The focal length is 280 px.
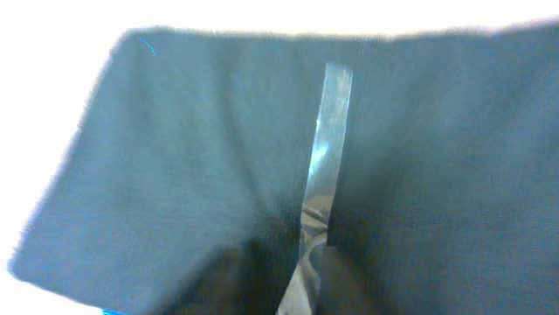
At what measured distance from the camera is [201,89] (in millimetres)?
233

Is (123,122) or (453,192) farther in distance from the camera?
(123,122)

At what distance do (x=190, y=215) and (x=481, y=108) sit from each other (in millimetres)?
216

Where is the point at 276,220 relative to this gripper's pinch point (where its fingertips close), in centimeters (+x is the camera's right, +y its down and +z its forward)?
(0.0, 0.8, 9.3)

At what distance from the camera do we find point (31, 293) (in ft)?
0.694

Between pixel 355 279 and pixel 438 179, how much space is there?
14.6 cm

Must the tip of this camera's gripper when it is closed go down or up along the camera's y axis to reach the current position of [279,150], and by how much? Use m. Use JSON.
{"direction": "up", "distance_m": 0.039}

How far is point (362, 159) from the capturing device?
0.196 meters

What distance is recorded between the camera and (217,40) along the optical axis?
247 mm

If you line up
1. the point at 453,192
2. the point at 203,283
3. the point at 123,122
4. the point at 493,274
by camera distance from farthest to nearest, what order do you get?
the point at 123,122 → the point at 453,192 → the point at 493,274 → the point at 203,283

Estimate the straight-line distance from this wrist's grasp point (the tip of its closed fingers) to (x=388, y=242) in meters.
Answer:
0.104

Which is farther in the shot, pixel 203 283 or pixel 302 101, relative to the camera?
pixel 302 101

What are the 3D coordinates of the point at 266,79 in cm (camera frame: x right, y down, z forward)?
(-0.8, -6.2, 22.8)

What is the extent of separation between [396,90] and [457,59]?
51mm

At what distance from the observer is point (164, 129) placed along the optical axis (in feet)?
0.749

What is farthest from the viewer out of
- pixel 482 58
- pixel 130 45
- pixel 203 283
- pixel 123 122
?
pixel 130 45

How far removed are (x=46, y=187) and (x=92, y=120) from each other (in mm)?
66

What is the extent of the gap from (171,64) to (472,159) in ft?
0.799

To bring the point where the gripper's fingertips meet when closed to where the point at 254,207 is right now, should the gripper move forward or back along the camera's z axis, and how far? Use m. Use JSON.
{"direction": "forward", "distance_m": 0.099}

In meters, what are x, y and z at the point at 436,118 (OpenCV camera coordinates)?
(0.111, -0.026, 0.197)

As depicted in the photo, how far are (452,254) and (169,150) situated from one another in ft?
0.674

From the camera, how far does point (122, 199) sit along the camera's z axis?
215 mm

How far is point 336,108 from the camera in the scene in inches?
8.29

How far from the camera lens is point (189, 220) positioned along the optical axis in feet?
0.651

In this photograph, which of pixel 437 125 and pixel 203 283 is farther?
pixel 437 125

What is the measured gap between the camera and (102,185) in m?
0.222

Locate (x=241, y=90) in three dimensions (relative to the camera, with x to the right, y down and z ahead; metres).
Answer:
(-0.028, -0.053, 0.228)
